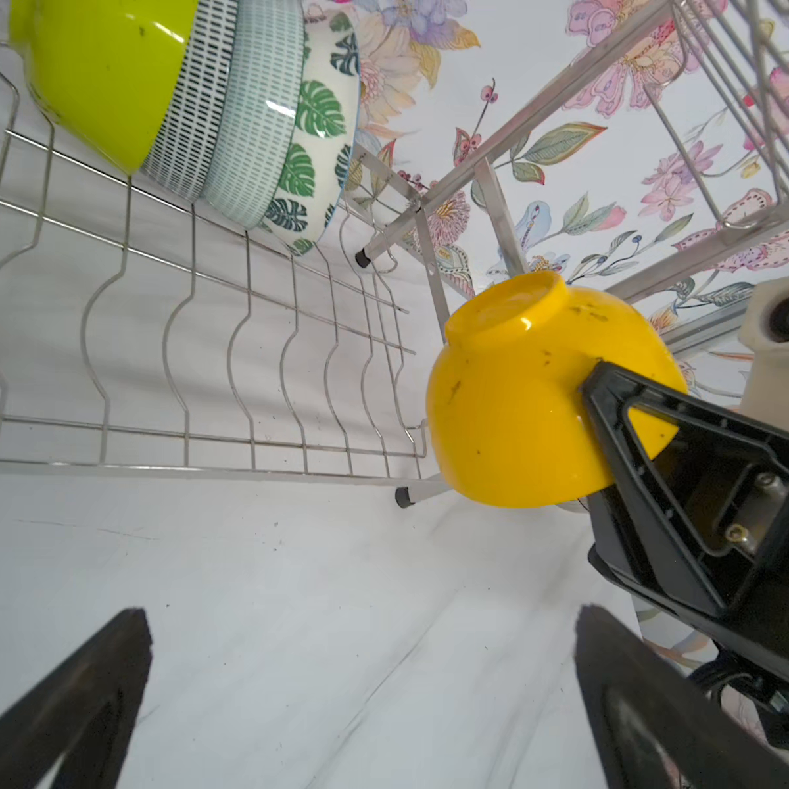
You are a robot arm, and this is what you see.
1. Would the lime green bowl at (x=101, y=74) mostly fit inside a crop of the image's right half?
(A) no (B) yes
(A)
2. Ignoring the half of the frame that the part of the lime green bowl at (x=101, y=74) is missing from, which half remains to look at, left or right?
(A) left (B) right
(A)
